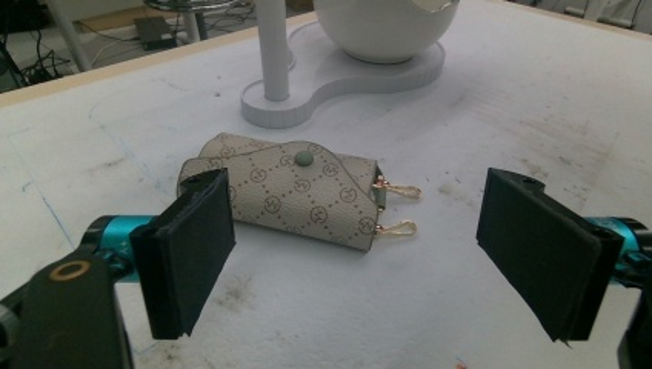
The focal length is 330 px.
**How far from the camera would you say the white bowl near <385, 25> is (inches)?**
10.9

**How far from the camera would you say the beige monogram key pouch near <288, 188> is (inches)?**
6.9

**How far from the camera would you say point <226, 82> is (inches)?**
12.4

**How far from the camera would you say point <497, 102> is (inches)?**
12.3

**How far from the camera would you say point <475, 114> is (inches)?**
11.6

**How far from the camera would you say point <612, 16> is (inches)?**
88.2

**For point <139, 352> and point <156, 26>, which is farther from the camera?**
point <156, 26>

